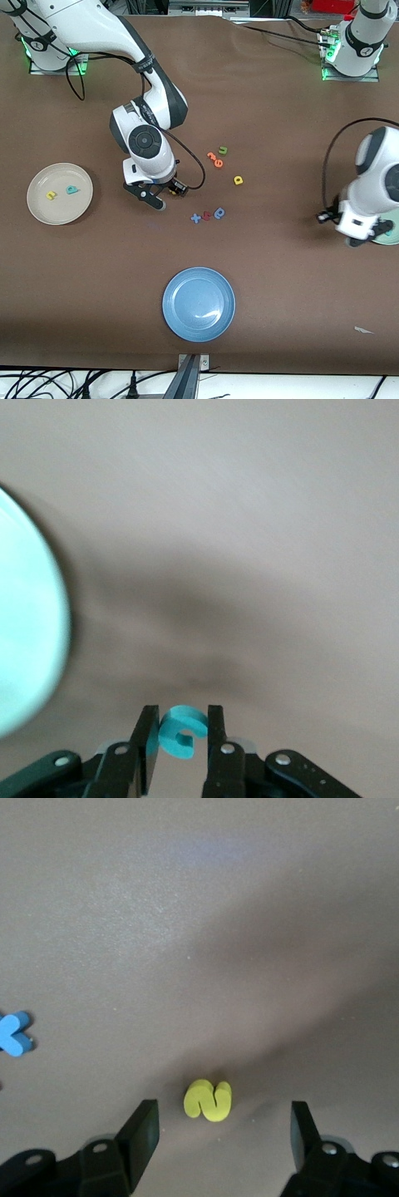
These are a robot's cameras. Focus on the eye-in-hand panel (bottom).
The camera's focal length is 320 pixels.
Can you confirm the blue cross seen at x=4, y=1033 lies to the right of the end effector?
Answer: Nope
